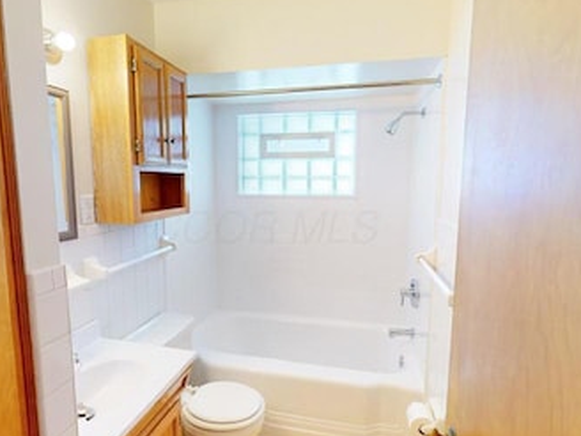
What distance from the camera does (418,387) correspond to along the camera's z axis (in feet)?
6.97

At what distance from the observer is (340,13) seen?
2020mm

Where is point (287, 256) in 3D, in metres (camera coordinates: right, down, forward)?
(-0.05, 0.33, 3.31)

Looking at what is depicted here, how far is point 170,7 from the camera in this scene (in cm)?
217

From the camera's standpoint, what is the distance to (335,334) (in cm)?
318

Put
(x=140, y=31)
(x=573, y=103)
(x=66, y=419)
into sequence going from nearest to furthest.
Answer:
(x=573, y=103) → (x=66, y=419) → (x=140, y=31)

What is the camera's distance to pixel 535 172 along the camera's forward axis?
0.58 metres

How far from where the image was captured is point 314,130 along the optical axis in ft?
10.4

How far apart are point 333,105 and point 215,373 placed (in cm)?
217

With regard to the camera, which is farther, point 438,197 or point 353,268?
point 353,268

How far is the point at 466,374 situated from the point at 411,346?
1.94 meters

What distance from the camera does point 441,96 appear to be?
2064 mm

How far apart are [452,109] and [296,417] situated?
1.86 m

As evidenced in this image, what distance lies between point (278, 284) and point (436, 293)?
1600 millimetres

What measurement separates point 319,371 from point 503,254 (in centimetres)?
179

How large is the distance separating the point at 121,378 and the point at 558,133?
64.5 inches

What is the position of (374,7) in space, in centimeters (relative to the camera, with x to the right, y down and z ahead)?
(41, -107, 199)

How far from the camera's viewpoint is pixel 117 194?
5.52 ft

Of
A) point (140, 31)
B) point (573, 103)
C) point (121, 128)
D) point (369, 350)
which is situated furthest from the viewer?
point (369, 350)

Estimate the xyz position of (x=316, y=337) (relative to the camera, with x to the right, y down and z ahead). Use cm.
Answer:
(19, 101, 321)

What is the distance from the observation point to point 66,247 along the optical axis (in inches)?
60.0

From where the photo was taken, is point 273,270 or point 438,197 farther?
point 273,270
